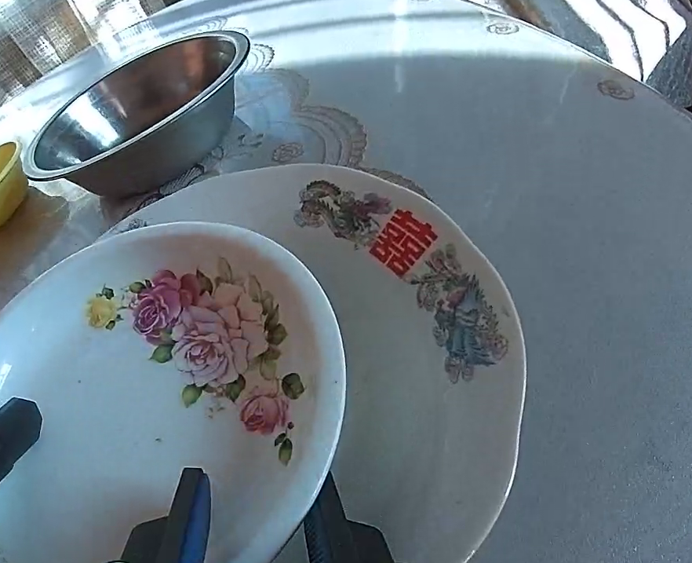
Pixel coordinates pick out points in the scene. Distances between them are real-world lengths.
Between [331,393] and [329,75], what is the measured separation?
293 mm

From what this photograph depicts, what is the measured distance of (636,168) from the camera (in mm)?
222

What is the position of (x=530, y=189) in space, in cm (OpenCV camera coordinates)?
(9.2, -4.7, 22.4)

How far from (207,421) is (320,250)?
0.076 meters

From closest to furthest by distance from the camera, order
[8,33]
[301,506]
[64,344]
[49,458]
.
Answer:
[301,506]
[49,458]
[64,344]
[8,33]

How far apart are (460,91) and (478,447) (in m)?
0.247

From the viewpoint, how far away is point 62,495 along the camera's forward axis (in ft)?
0.419

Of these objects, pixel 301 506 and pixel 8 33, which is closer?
pixel 301 506

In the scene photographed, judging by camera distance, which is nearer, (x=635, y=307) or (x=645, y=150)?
(x=635, y=307)

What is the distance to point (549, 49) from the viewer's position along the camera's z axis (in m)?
0.317

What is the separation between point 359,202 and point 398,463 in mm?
98

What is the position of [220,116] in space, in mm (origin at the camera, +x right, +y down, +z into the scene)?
(-75, -107, 288)

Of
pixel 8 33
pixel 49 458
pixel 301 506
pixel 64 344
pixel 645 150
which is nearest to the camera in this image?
pixel 301 506

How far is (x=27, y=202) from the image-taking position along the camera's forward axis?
1.151ft

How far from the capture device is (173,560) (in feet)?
0.234

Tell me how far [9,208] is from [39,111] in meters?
0.277

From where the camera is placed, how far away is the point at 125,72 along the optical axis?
0.328m

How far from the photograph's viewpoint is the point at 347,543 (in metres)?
0.083

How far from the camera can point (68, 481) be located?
0.131 metres

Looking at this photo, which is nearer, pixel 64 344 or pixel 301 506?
pixel 301 506

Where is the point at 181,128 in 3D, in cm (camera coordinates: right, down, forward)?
(-9.1, -9.1, 25.8)

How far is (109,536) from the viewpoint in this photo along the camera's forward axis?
0.121 meters

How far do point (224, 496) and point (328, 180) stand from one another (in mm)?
125
